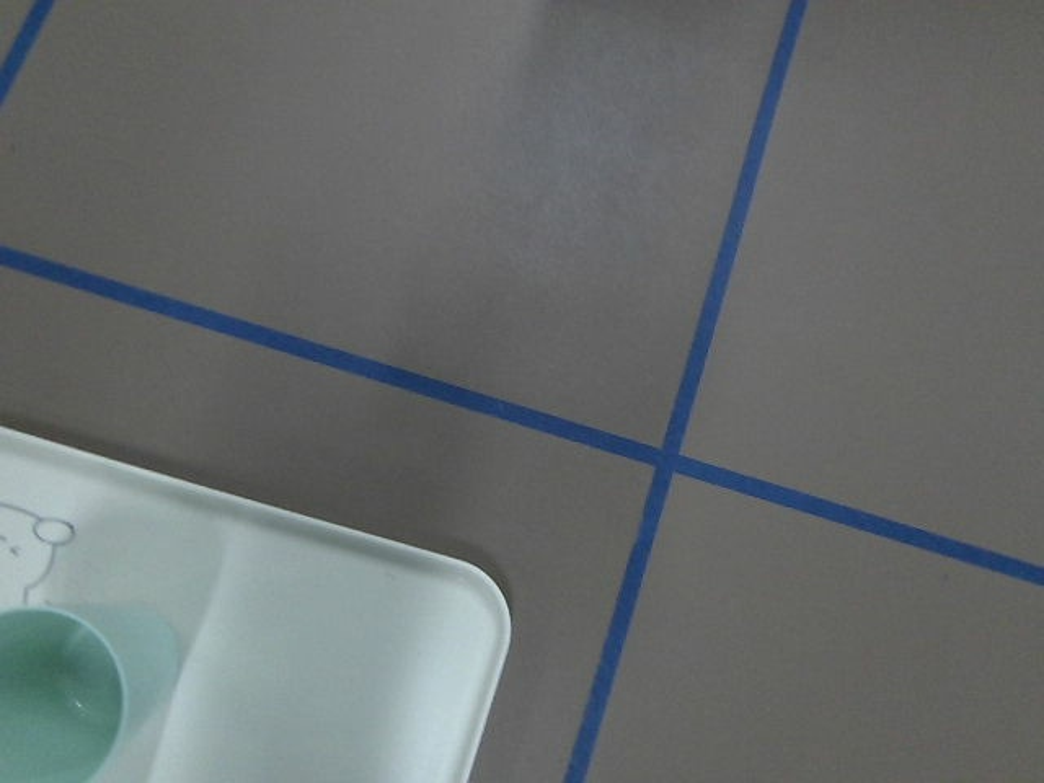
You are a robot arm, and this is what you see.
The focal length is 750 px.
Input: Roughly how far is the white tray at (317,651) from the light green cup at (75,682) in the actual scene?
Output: 11.2 centimetres
